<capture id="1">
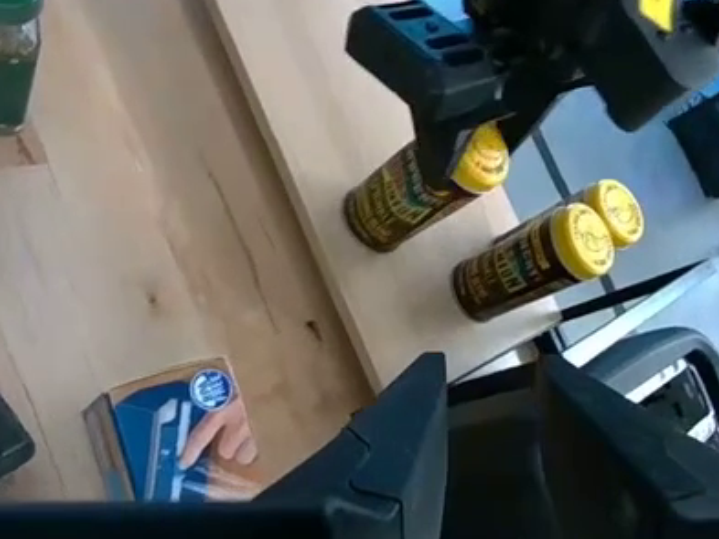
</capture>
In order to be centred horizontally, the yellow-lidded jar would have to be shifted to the left.
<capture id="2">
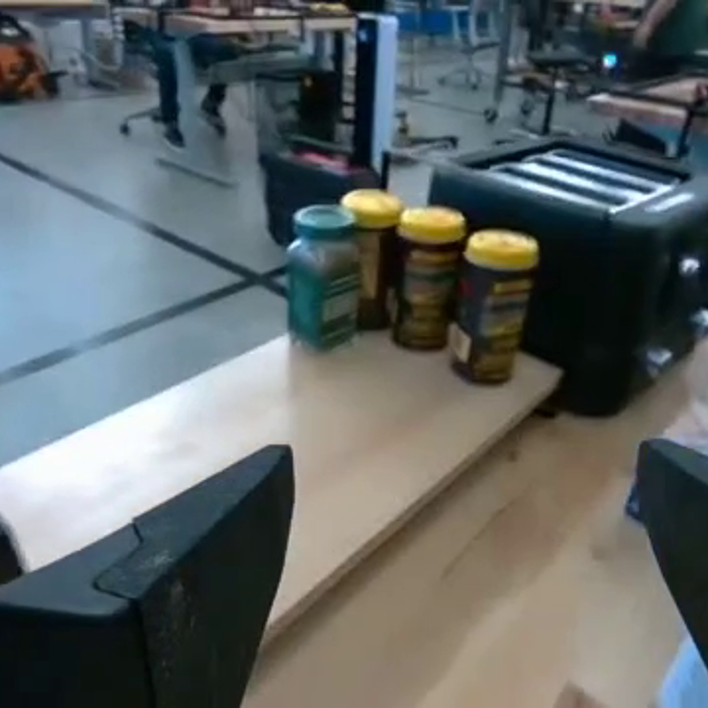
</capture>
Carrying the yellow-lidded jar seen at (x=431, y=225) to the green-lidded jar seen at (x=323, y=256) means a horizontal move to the left in the frame.
